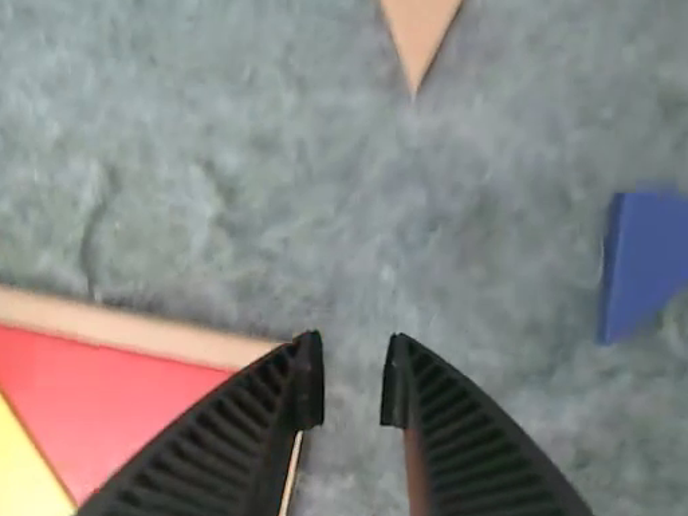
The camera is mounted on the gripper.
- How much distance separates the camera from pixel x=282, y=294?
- ~19.9 centimetres
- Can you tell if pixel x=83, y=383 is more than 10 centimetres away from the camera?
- yes
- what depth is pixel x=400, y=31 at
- ~18.9 centimetres
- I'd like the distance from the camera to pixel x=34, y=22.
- ~20.0 centimetres
